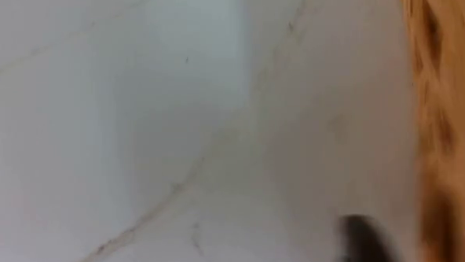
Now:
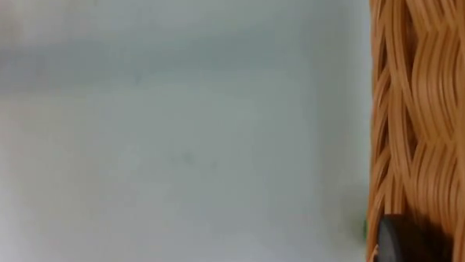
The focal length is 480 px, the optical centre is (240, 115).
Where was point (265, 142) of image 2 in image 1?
out of view
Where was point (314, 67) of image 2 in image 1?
out of view
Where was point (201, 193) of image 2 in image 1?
out of view
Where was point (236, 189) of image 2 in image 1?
out of view
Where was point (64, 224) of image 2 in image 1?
out of view
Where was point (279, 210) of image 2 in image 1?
out of view
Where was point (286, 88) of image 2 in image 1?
out of view
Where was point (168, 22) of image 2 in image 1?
out of view
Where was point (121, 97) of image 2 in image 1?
out of view
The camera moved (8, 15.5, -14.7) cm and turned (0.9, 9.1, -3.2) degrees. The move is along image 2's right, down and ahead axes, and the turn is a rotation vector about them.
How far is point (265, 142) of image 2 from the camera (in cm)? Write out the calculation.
Match in image 1: out of view, so can't triangulate
Depth ≈ 32.6 cm
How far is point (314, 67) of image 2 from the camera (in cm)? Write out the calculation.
Match in image 1: out of view, so can't triangulate
Depth ≈ 34.0 cm
